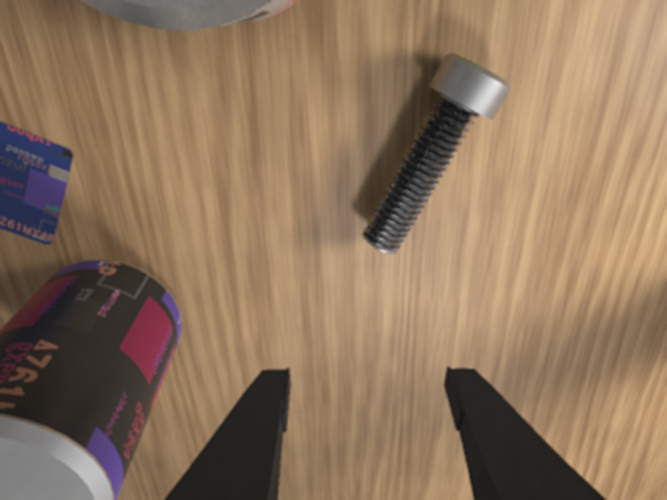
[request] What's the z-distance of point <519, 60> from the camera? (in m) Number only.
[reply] 0.204
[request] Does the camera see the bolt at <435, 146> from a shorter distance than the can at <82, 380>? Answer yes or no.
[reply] no
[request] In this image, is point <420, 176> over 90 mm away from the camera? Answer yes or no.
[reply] yes
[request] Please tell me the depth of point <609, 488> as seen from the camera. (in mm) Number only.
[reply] 347
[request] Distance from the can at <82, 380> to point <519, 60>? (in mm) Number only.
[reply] 222
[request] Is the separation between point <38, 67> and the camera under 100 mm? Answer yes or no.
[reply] no
